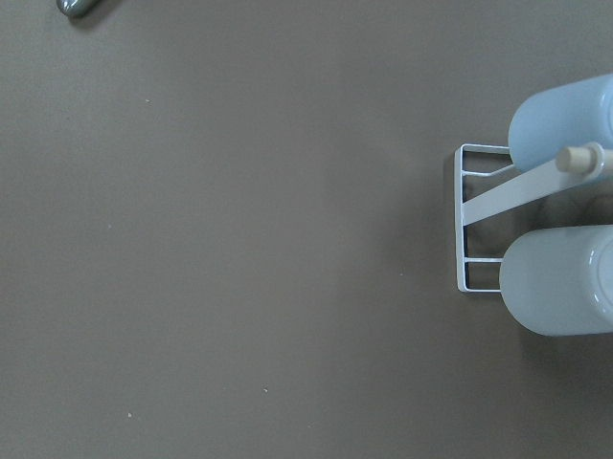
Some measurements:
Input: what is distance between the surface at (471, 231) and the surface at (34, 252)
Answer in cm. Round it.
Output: 37cm
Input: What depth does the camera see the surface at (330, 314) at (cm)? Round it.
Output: 38cm
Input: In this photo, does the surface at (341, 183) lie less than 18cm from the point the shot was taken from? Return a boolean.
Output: False
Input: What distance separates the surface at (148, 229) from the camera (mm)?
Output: 377mm
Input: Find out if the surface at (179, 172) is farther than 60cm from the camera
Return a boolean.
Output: False
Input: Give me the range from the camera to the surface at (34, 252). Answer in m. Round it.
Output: 0.37m
